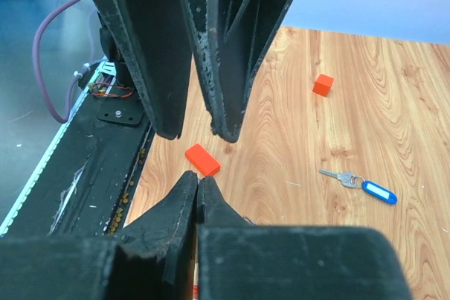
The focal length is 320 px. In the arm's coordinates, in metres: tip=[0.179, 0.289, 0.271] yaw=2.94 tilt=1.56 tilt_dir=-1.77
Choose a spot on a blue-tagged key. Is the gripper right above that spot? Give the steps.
Blue-tagged key: pixel (368, 186)
Where the gripper would land: (199, 180)
Gap right in the image ≈ 0.237 m
Gap up in the image ≈ 0.149 m
Image right, in the arm's axes = (cos(yaw), sin(yaw)) = (cos(2.94), sin(2.94)) = (-0.980, 0.200)
Image up, in the arm's axes = (-sin(yaw), cos(yaw)) = (-0.200, -0.980)
Move = gap right * image right + gap up * image up = 0.237 * (-0.980, 0.200) + 0.149 * (-0.200, -0.980) = (-0.262, -0.099) m
New position = tip + move = (0.179, 0.289) + (-0.262, -0.099) = (-0.083, 0.190) m
Distance to move = sqrt((-0.262)^2 + (-0.099)^2) = 0.280 m
Lined up (within 0.02 m)? 0.280 >= 0.02, so no
